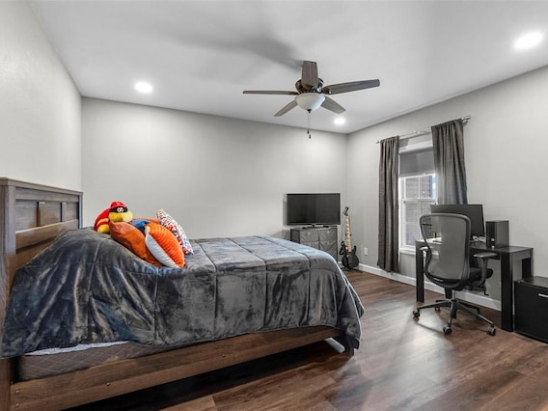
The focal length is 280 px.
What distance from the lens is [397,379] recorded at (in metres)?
1.95

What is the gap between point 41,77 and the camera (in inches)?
89.3

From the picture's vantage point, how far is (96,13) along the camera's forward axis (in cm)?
216

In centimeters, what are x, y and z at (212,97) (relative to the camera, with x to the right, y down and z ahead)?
(-81, -144, 374)

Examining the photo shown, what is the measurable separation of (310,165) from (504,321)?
360 cm

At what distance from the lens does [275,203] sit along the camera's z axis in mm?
4933

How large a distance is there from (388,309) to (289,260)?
1.83 m

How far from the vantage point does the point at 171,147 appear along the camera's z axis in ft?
13.7

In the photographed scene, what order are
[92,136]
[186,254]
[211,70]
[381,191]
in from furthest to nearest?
[381,191]
[92,136]
[211,70]
[186,254]

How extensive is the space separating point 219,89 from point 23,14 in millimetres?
1827

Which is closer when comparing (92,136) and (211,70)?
(211,70)

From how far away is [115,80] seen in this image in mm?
3238

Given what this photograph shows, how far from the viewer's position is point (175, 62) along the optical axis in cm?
283

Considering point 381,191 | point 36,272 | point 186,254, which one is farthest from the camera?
point 381,191

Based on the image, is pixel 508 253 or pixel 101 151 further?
pixel 101 151

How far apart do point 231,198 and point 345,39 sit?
9.44ft

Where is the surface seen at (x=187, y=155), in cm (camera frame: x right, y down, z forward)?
(-131, -76, 428)

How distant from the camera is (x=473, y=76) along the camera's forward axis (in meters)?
3.03

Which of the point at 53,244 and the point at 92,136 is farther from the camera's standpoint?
the point at 92,136

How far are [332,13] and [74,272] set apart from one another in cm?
245

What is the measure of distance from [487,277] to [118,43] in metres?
4.26

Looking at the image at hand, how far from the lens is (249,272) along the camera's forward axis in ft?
6.68

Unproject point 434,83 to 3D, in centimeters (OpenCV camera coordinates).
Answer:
(192, -146, 323)
